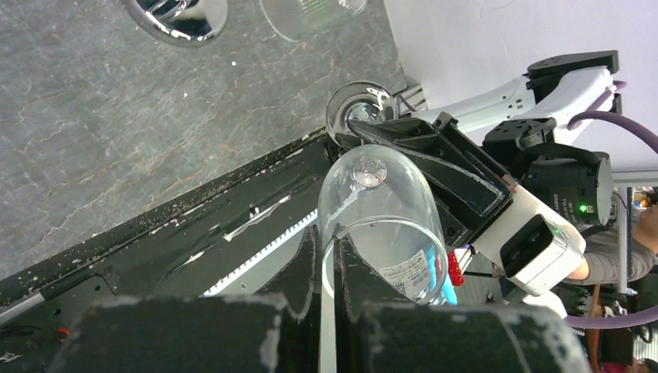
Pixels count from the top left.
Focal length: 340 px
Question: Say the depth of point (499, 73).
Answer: 30.3 inches.

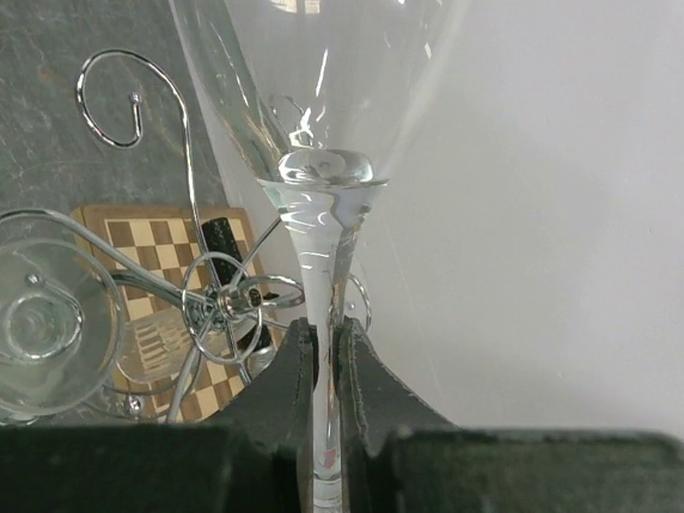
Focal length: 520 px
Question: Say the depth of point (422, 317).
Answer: 28.0 inches.

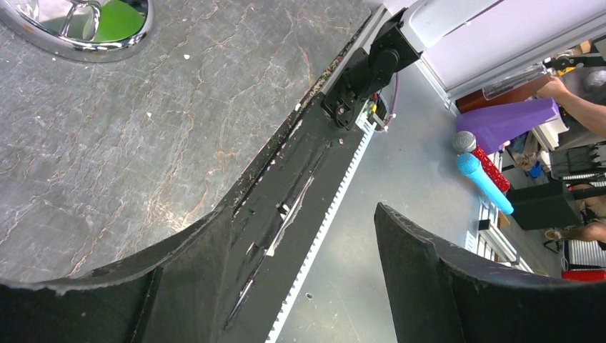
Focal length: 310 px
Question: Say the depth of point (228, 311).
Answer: 13.3 inches.

